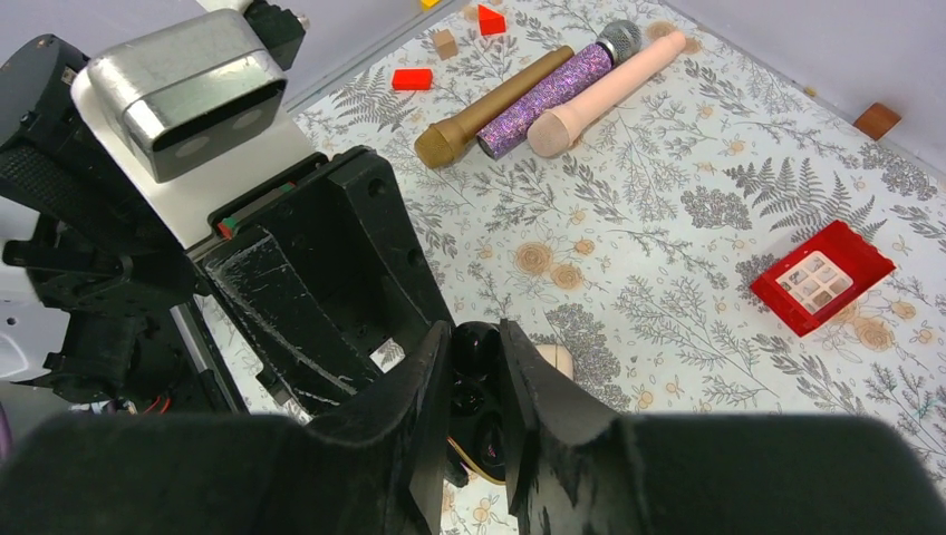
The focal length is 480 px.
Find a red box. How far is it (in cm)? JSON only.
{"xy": [793, 287], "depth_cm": 46.3}
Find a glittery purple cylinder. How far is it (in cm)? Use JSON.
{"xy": [586, 67], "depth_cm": 56.5}
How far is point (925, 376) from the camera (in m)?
0.418
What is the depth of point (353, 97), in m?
0.653
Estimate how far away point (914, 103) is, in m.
0.484
